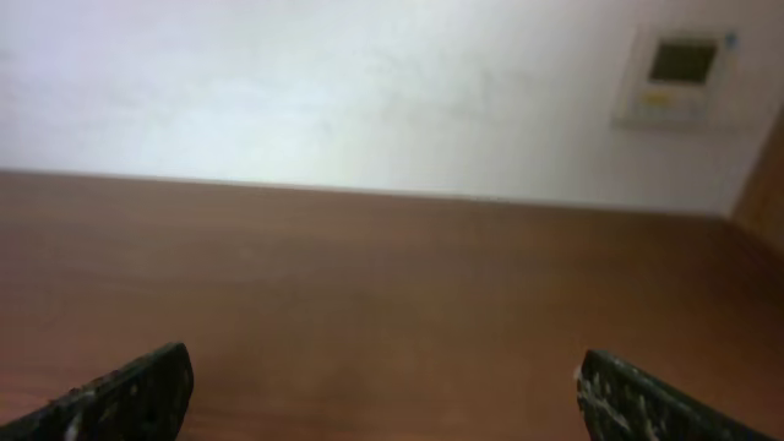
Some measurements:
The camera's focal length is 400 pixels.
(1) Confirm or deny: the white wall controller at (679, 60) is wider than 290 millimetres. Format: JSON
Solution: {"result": false}
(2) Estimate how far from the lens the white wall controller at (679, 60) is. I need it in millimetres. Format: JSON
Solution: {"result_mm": 527}
